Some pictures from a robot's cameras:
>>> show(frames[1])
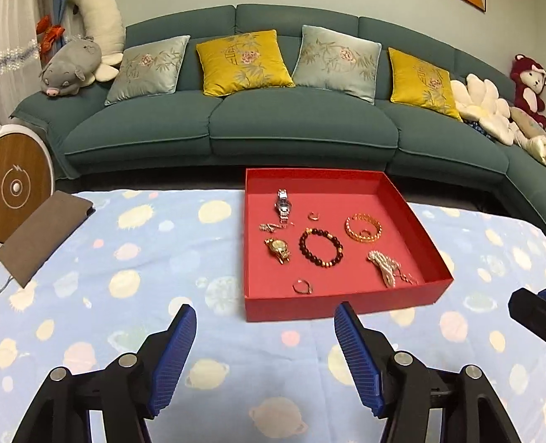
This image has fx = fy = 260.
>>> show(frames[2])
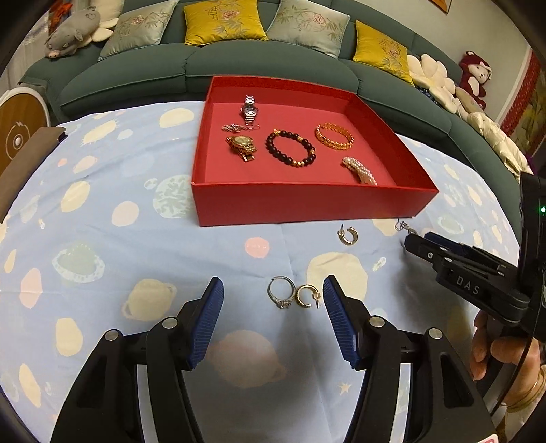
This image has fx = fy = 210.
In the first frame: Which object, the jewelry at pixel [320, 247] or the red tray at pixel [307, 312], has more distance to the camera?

the jewelry

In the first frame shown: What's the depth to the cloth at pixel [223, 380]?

~20.5 cm

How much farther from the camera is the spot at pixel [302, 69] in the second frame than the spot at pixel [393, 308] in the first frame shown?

37.2 cm

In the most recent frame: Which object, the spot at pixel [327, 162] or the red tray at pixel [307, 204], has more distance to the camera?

the spot at pixel [327, 162]

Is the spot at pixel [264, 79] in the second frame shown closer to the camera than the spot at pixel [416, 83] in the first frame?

yes

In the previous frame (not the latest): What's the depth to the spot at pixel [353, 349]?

~8.6 cm

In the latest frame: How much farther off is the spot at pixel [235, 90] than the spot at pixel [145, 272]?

~13.4 cm

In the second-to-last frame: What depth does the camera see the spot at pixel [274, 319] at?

~25.4 cm

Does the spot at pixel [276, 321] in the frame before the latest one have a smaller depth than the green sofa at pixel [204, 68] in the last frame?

yes

